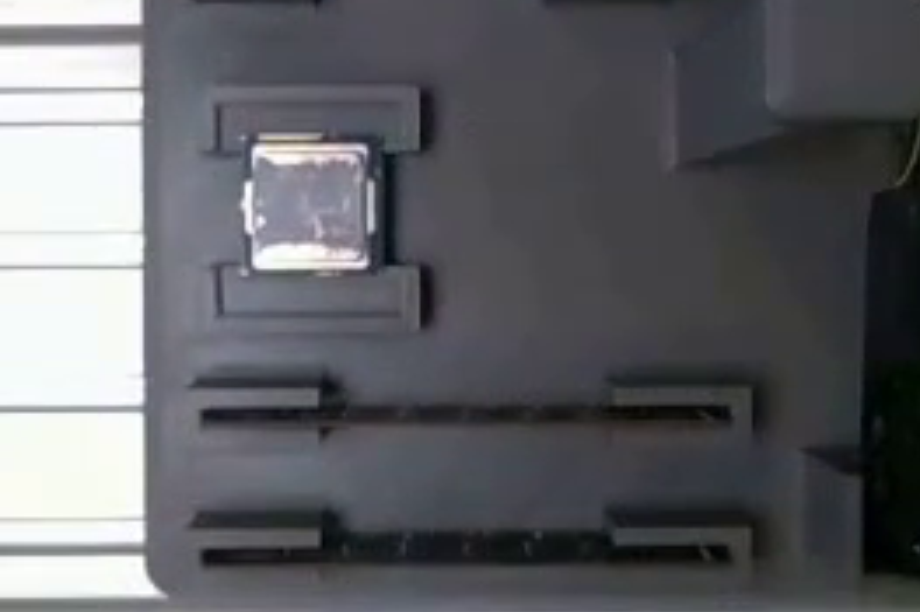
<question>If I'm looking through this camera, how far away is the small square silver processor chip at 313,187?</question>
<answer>35.8 cm</answer>
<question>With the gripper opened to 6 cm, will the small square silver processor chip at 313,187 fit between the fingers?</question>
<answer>Yes</answer>
